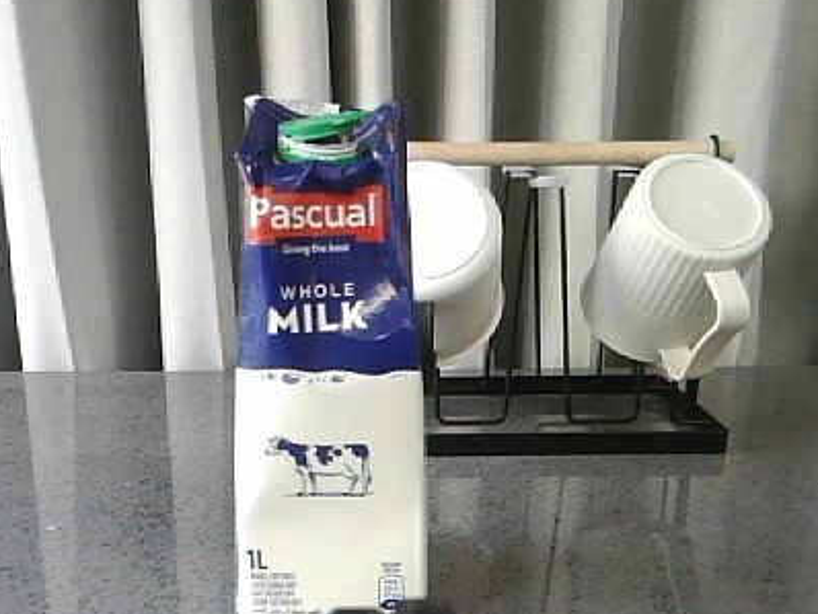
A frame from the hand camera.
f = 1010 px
- what depth is the cup at pixel column 664, row 298 at
In centimetres, please.
= 55.0
- Confirm or deny: the cup at pixel column 664, row 298 is wider than 20 centimetres. Reply YES or NO.
= NO.
- How much length does the cup at pixel column 664, row 298 have? In centimetres, please.
= 11.8
